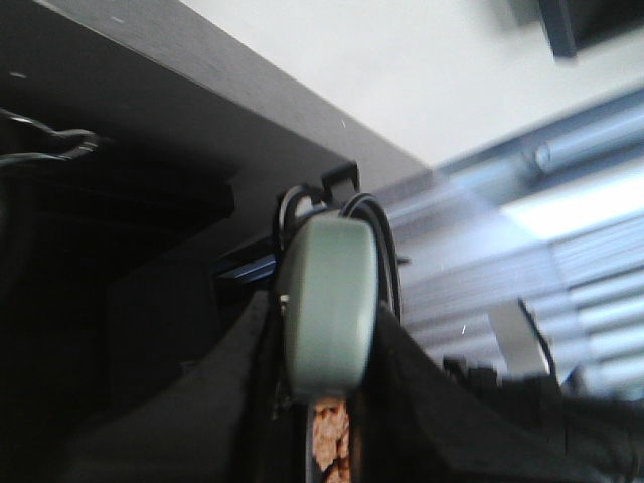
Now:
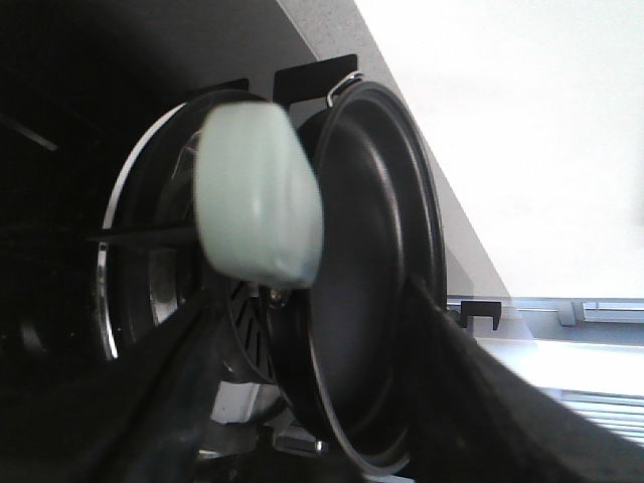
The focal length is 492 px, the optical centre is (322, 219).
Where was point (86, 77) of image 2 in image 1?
out of view
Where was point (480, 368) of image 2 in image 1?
on the gripper
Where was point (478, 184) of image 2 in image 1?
[306, 58]
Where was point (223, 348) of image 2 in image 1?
out of view
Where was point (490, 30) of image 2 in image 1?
out of view
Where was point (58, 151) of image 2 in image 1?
out of view
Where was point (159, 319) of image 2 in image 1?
out of view
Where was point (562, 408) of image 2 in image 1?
on the gripper
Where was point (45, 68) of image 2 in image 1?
out of view
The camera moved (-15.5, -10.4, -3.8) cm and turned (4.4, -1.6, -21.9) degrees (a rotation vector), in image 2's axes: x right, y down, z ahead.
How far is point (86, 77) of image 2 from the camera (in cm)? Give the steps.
Match in image 1: out of view, so can't triangulate
Depth by eye ≈ 19.2 cm
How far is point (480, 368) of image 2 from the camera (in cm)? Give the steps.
Match in image 1: it moves with the camera, so can't triangulate
Depth by eye ≈ 8.2 cm
